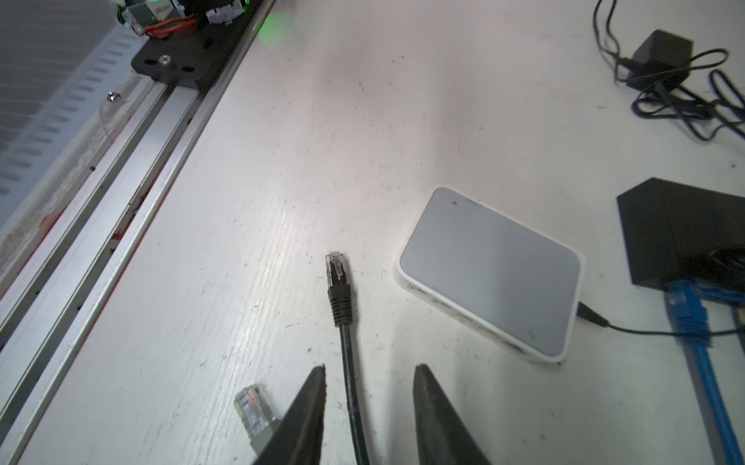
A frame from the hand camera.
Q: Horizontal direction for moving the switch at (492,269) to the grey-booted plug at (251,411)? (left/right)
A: left
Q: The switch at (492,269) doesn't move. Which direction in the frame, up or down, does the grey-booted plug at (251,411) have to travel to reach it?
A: up
